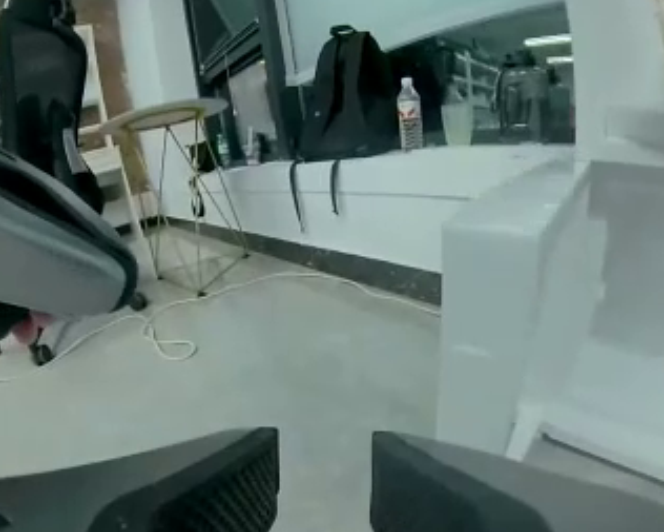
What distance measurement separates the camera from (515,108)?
0.643m

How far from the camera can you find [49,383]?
649 millimetres

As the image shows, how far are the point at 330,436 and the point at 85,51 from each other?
5.064ft

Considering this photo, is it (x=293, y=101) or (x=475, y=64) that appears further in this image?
(x=293, y=101)

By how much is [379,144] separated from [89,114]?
292.2cm

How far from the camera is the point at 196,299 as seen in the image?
1074mm

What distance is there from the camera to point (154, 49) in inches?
71.30

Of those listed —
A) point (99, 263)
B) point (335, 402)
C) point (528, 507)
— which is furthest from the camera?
point (335, 402)

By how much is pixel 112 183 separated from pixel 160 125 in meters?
1.819

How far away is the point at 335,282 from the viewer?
1.055 meters

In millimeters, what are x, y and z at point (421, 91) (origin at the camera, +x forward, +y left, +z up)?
(1058, -324, 632)

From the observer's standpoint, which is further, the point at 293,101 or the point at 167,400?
the point at 293,101

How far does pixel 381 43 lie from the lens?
1.048 meters

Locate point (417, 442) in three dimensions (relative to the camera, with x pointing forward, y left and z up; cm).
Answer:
(9.5, -2.8, -5.8)

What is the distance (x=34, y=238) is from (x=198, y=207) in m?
1.996

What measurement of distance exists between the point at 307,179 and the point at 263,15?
3.207 feet

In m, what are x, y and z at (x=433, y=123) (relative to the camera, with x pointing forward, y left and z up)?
(1.076, -0.369, 0.517)

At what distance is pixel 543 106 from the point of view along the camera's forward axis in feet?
2.003

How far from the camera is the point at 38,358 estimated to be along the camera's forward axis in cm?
71.2

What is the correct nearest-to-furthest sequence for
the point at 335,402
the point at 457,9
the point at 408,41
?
the point at 335,402 → the point at 457,9 → the point at 408,41

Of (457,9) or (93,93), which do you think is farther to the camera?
(93,93)

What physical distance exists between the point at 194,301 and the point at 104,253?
1.043 m

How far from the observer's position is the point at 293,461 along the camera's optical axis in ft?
1.436
